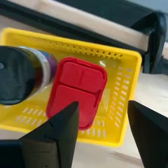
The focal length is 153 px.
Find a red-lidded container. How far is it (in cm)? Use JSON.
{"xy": [77, 91], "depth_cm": 14.2}
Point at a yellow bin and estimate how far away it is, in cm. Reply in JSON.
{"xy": [130, 58], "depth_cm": 17.6}
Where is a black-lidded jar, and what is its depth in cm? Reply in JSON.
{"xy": [7, 75], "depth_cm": 10.6}
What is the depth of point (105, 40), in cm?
20.4
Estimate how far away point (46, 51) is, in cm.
20.8
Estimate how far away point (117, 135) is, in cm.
18.2
